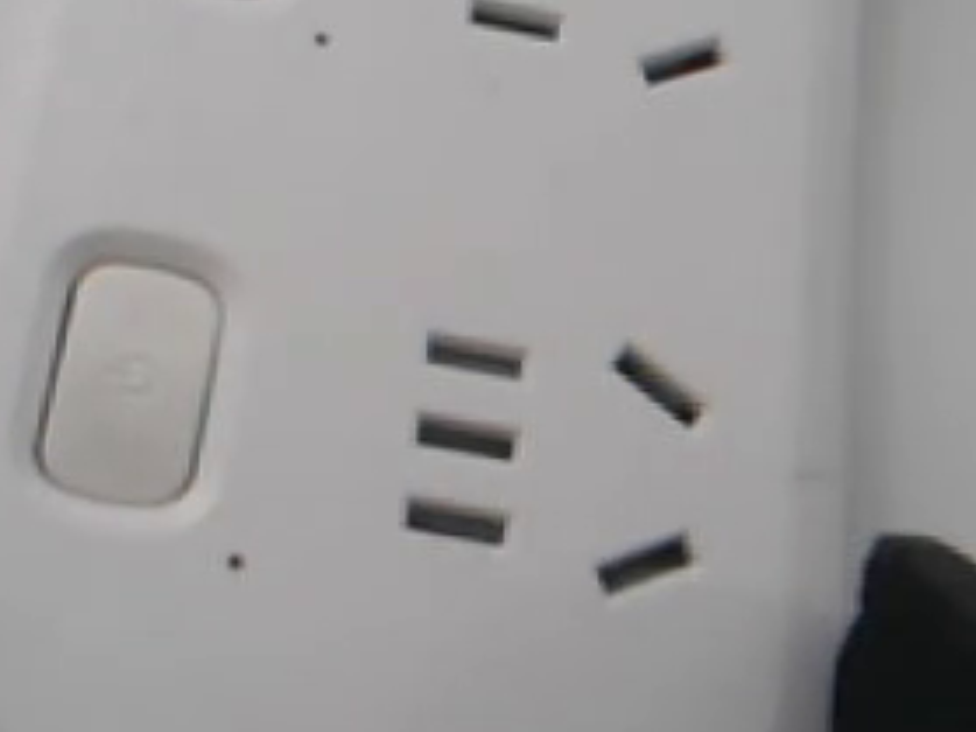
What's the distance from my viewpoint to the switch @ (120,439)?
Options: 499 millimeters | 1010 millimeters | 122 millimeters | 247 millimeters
122 millimeters
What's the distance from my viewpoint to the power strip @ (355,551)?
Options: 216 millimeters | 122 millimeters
122 millimeters
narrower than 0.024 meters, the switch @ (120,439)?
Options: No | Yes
Yes
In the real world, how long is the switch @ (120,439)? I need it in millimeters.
17 millimeters
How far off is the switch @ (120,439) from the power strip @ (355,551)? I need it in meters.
0.018 meters
